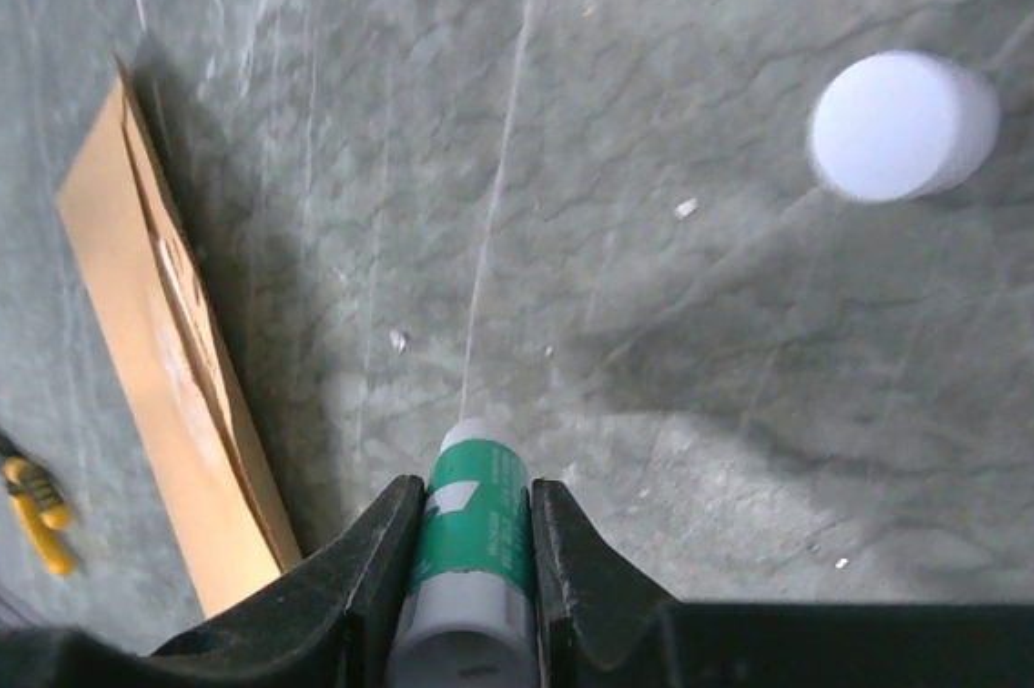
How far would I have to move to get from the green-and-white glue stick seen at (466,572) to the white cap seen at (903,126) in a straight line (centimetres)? It's about 8.4 cm.
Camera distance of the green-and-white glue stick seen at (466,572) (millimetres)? Looks like 108 mm.
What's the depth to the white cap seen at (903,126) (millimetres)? Its depth is about 105 mm.
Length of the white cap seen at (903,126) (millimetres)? It's about 27 mm long.
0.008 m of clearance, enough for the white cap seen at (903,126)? nope
